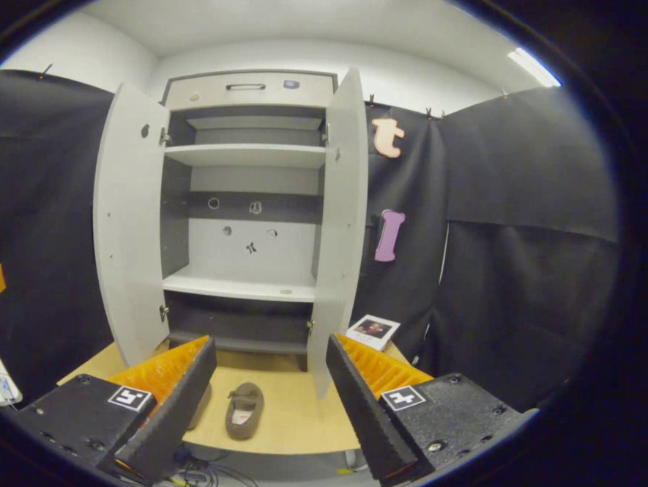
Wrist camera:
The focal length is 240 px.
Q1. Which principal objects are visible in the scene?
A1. Open cabinet, table, shoes, two wall letters, picture card, cables

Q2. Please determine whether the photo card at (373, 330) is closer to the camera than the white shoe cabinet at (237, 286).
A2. No.

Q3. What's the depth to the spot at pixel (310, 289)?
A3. Approx. 71.6 centimeters.

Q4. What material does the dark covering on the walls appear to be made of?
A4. The dark covering appears to be made of black fabric.

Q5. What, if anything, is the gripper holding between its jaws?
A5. The gripper is not holding anything between its open jaws.

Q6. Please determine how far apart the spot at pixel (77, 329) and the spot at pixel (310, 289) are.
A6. Approx. 100.1 centimeters.

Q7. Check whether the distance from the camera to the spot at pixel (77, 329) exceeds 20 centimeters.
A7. Yes.

